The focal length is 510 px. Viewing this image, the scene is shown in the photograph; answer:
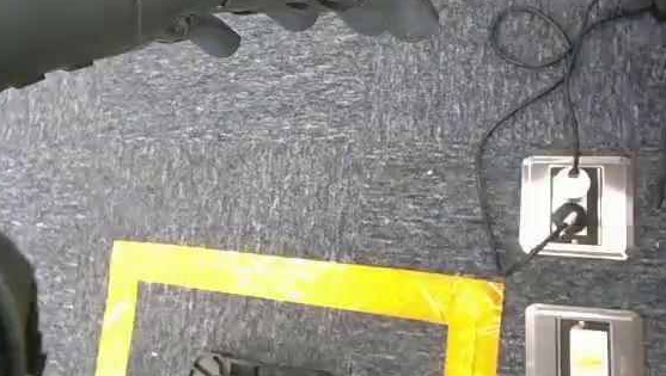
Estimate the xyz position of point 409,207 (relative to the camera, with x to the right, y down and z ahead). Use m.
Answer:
(0.096, 0.024, 0.656)

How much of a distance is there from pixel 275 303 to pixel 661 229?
0.47 metres

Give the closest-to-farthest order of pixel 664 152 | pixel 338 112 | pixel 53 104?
pixel 664 152 → pixel 338 112 → pixel 53 104

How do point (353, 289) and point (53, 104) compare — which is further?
point (53, 104)

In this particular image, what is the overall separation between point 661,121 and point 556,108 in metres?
0.11

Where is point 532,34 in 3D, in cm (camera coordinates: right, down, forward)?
(24.6, -19.1, 64.1)

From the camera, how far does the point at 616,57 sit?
60.5 centimetres

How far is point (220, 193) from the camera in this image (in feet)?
2.46

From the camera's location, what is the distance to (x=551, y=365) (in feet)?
1.89

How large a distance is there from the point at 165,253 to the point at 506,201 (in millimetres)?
491

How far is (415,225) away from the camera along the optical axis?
65.0 cm

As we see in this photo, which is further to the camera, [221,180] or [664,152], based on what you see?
[221,180]

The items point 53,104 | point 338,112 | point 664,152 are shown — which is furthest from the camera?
point 53,104

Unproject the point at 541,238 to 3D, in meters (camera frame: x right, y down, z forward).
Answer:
(0.241, 0.058, 0.603)

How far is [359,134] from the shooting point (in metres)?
0.69

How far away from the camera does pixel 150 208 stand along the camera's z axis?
0.79 metres

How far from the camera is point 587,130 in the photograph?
1.979 ft

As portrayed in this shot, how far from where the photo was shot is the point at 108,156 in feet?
2.74

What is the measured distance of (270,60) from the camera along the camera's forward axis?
0.76 meters

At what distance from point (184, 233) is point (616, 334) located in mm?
573

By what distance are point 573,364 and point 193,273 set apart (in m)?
0.51

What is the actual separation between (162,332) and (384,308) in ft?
1.12
